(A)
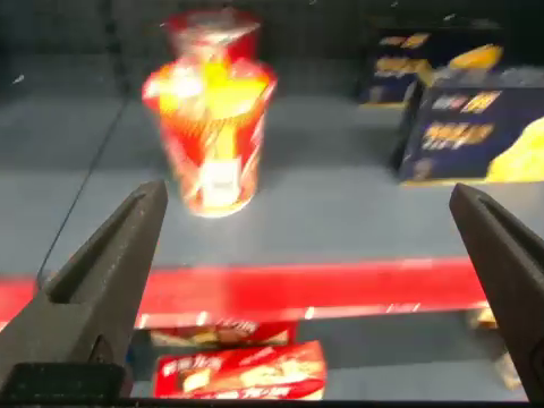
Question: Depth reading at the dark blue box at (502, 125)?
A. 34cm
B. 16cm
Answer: A

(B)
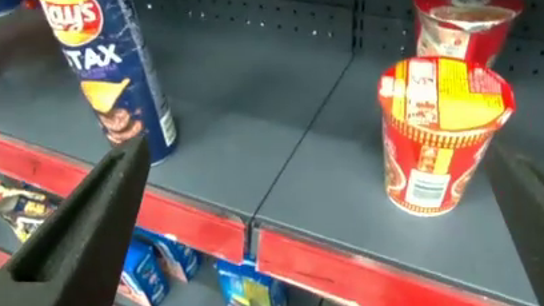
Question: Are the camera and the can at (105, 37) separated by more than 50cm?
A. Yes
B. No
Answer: B

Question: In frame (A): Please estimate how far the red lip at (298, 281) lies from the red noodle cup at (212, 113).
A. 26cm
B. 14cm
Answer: B

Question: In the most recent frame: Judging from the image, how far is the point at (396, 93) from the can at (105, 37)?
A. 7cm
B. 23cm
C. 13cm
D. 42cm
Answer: B

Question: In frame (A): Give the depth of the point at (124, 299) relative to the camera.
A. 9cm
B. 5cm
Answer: A

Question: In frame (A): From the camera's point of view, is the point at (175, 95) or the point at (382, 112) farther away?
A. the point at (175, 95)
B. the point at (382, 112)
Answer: B

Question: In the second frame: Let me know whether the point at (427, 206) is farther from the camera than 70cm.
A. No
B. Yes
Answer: A

